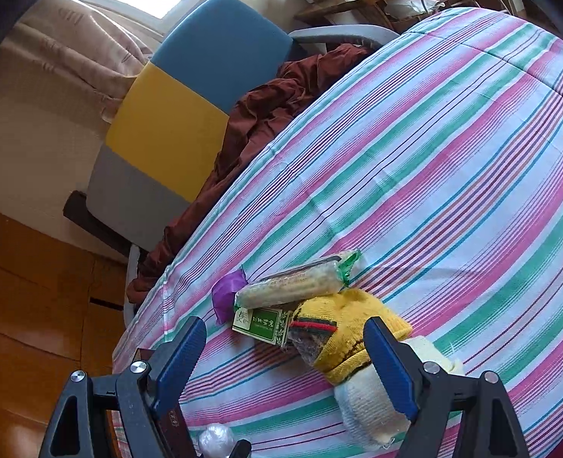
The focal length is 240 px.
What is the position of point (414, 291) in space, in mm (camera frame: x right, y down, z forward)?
(94, 42, 142)

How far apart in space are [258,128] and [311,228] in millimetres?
326

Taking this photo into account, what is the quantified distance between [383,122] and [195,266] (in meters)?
0.34

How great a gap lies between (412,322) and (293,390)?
11.5cm

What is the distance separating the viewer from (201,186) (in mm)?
889

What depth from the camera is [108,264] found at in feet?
4.13

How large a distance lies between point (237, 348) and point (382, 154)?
0.26 metres

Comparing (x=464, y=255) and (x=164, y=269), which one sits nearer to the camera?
(x=464, y=255)

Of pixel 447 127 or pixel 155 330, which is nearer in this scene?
pixel 447 127

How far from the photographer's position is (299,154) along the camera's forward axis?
292 mm

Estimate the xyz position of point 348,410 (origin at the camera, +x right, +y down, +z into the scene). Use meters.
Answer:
(0.039, 0.104, 0.101)

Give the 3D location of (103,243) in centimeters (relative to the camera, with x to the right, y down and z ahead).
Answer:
(-116.7, 6.3, 120.6)

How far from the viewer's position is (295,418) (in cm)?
15.3

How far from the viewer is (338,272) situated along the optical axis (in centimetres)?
14.5

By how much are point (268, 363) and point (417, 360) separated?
16.6 cm

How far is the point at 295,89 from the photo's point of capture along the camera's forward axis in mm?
463

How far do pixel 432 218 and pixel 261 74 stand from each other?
771 mm

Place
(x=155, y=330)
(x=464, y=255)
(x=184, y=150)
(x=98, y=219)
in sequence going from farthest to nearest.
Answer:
(x=98, y=219) → (x=184, y=150) → (x=155, y=330) → (x=464, y=255)

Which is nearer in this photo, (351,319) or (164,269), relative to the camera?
(351,319)

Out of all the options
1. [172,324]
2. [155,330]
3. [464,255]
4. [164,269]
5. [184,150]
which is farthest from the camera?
[184,150]

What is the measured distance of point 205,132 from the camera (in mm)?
768

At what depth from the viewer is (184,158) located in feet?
2.65

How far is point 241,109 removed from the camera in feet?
1.53
